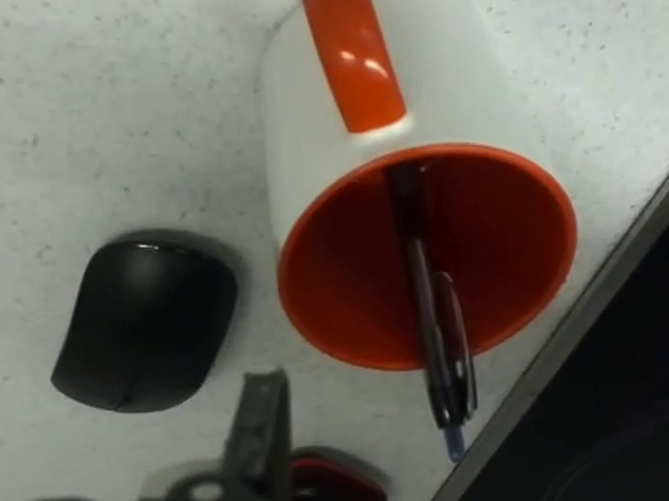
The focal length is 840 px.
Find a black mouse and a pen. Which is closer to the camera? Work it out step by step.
Black mouse: pixel (147, 322), depth: about 34.2 cm
Pen: pixel (427, 312), depth: about 25.3 cm
Depths: 25.3 < 34.2
Closer to the camera: pen
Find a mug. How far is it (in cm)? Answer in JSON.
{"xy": [444, 59], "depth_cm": 23.0}
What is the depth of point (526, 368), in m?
0.430
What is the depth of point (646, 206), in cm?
36.2
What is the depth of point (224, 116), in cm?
30.0
